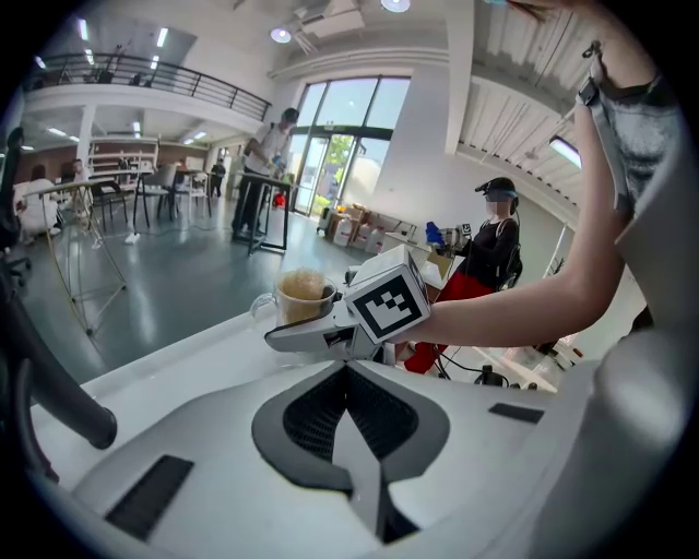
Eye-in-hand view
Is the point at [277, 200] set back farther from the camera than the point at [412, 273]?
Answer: Yes
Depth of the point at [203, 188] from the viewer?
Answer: 1.95 m
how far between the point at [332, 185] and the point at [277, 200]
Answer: 1.72 m
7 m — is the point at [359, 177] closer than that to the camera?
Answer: Yes
